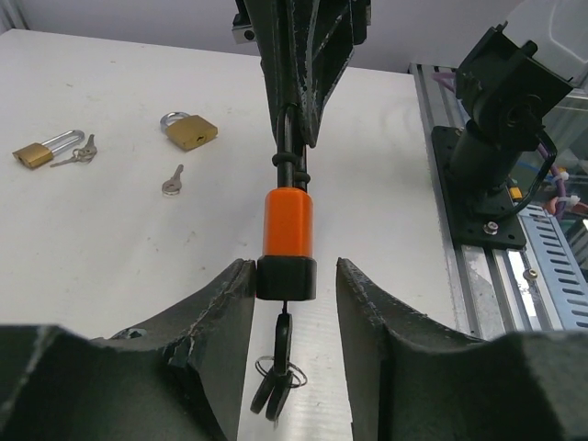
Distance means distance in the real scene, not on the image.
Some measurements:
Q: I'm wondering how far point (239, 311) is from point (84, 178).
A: 14 inches
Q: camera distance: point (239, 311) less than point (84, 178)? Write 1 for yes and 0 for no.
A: 1
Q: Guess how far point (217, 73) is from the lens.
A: 22 inches
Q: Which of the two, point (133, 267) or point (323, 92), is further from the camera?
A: point (133, 267)
